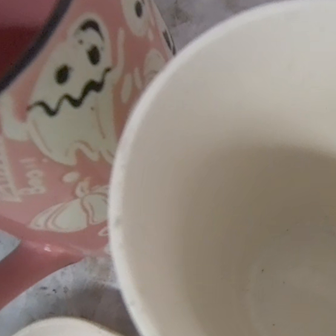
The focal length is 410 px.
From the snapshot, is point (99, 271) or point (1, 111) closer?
point (1, 111)

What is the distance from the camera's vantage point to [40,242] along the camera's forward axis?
156mm

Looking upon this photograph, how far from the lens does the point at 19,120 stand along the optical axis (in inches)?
3.70

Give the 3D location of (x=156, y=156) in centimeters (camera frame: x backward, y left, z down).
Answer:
(-8.8, 0.1, -0.2)

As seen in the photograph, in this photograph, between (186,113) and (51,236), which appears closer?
(186,113)

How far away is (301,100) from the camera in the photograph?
10.0cm

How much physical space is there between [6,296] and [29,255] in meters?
0.015

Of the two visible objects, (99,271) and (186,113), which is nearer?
(186,113)

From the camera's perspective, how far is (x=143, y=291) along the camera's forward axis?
71mm

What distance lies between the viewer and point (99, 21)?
3.84 inches

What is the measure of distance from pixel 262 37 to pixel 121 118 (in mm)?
42

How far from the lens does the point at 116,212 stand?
76 mm

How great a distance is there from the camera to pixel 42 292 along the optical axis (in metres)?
0.207

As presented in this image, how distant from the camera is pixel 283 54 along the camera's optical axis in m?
0.092

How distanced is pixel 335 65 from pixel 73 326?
0.490 feet

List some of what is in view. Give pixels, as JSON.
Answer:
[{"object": "pale green mug", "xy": [333, 209]}]

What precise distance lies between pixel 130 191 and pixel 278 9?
46mm

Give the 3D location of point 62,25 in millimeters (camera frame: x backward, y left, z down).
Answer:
(-90, 18, -24)
